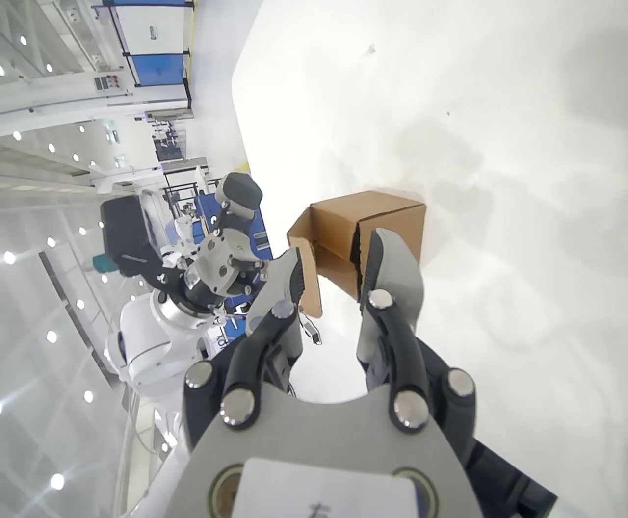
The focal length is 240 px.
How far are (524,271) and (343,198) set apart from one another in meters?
0.170

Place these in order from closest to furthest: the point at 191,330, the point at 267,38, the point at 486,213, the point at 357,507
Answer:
the point at 357,507 → the point at 486,213 → the point at 191,330 → the point at 267,38

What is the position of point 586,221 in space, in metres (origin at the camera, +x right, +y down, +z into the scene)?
(0.155, -0.017, 0.132)

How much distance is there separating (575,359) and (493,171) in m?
0.143

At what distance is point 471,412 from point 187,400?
0.259ft

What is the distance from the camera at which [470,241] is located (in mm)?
196

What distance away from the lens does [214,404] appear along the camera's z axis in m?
0.066

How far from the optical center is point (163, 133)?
5029 mm

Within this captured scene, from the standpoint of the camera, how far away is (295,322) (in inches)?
3.33

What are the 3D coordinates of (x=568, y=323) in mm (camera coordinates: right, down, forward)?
(166, 50, 153)

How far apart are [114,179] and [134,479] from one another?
241.91 inches

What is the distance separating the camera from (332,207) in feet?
0.776

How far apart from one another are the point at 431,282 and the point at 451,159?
0.395 ft

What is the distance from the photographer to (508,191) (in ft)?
0.535

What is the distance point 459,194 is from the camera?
19.3 cm

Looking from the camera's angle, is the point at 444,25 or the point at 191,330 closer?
the point at 444,25

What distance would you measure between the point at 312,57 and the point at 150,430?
6257 mm

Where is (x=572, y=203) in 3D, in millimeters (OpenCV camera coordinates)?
(149, -28, 135)

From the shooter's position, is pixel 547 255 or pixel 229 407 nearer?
pixel 229 407

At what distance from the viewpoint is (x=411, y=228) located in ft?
0.721

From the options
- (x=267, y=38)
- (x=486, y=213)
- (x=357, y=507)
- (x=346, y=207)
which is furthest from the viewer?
(x=267, y=38)

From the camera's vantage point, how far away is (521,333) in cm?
18.2
